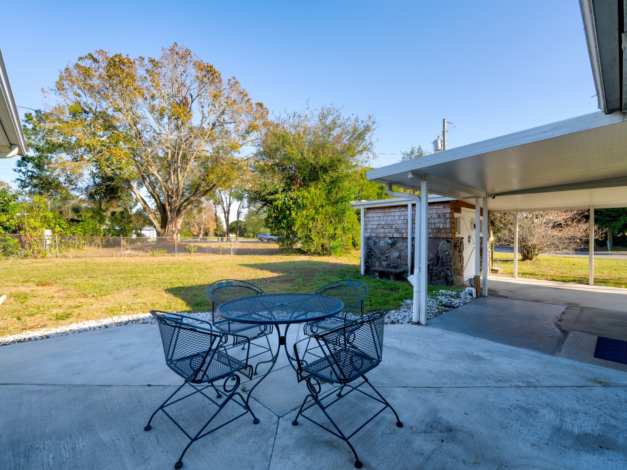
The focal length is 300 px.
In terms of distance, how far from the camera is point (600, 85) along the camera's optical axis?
78.7 inches

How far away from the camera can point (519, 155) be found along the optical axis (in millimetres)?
3245

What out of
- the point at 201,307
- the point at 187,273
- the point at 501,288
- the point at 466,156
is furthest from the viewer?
the point at 187,273

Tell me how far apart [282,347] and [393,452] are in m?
1.81

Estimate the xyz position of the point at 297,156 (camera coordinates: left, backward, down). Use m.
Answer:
(0.82, -15.16, -3.92)

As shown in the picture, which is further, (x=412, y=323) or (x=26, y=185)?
(x=26, y=185)

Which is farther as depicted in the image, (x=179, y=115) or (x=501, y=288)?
(x=179, y=115)

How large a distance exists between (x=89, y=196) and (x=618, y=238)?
3539cm

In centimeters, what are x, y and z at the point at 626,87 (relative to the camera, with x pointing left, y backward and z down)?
(-204, -197, -96)

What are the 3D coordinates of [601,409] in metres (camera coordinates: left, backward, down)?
(-2.11, -2.21, 1.28)

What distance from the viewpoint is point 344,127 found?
16.7m

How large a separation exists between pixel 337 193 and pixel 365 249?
20.3ft

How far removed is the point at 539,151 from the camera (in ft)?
10.2

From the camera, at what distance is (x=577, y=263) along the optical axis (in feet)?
40.6

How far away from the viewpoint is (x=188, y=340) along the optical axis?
1933 millimetres

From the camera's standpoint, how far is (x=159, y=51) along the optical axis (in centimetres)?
1570

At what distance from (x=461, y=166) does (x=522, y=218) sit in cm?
1087

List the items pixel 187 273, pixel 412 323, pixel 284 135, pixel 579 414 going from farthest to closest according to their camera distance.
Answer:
pixel 284 135, pixel 187 273, pixel 412 323, pixel 579 414

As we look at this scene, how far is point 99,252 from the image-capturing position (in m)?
13.0

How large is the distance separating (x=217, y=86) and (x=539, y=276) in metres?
17.5

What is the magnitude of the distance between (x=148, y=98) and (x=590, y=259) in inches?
766

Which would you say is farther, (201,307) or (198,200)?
(198,200)

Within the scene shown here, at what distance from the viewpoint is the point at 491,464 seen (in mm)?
1656
